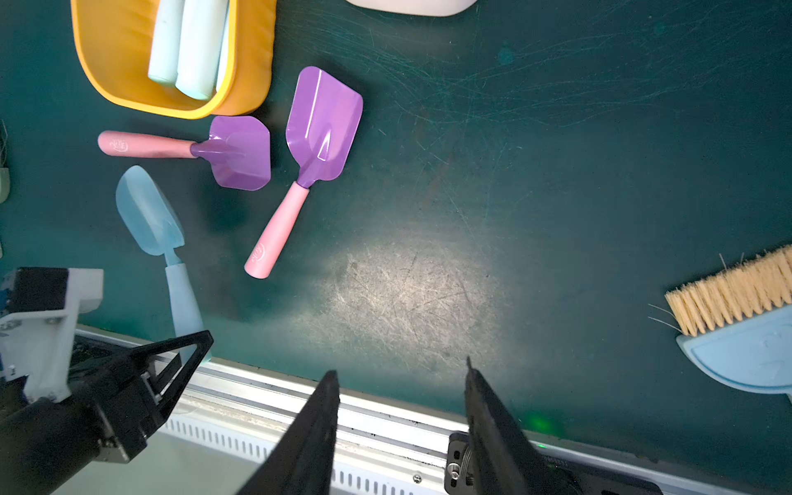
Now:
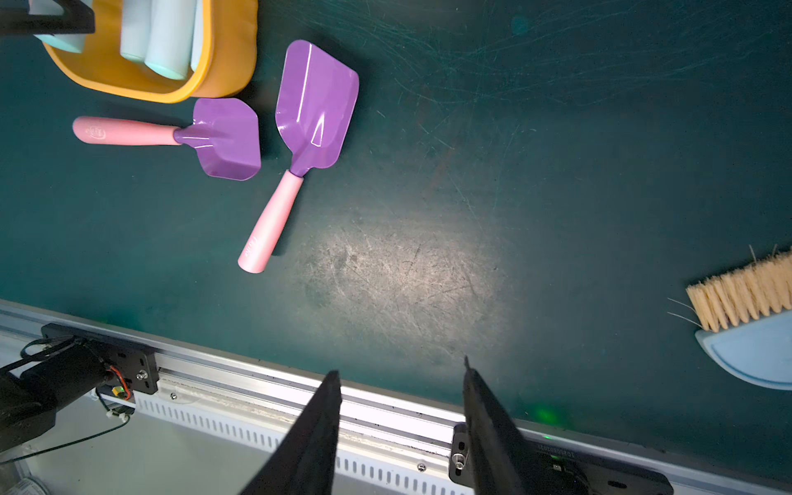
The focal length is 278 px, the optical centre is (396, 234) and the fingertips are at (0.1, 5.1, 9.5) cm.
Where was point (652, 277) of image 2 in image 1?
[633, 284]
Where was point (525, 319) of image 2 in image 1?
[516, 325]
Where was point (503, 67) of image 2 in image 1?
[491, 92]
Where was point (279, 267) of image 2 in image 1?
[283, 273]
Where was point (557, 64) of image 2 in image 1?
[539, 90]
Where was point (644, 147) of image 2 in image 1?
[620, 163]
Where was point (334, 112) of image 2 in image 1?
[340, 130]
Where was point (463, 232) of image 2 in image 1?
[456, 241]
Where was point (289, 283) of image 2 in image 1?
[292, 289]
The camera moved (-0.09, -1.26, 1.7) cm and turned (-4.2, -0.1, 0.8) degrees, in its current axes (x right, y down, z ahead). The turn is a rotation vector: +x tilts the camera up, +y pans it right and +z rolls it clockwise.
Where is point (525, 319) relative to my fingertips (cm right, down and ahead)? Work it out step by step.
In image 1: (516, 325)
Lens distortion: small
Corrected for the turn = (516, 325) rotated by (4.2, 0.1, -0.8) degrees = (515, 301)
Disparity in y = 301 − 319 = -18 px
Pixels from centre = 301 − 234 = 67 px
Depth = (focal length × move down − pixels from centre × move ahead) ÷ disparity = (278 × (-1.26) − 67 × 1.7) ÷ (-18) = (-350.28 − 113.9) ÷ (-18) = -464.18 ÷ (-18) = 25.8 cm
Right of the camera ≈ 12.0 cm
Down from the camera ≈ 7.4 cm
From the fingertips = (right, down, depth) − fingertips = (12.0, 7.4, 25.8) − (0.1, 5.1, 9.5) = (11.9, 2.3, 16.3) cm
Would closing now pinch that exact spot? no
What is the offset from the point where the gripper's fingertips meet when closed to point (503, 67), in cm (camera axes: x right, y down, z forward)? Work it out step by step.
In image 1: (491, 92)
Lens distortion: small, but non-square pixels can throw off triangulation
Depth ≈ 21.2 cm
Right of the camera ≈ 8.1 cm
Down from the camera ≈ -11.8 cm
From the fingertips = (right, down, depth) − fingertips = (8.1, -11.8, 21.2) − (0.1, 5.1, 9.5) = (8.0, -16.9, 11.7) cm
Would closing now pinch that exact spot? no
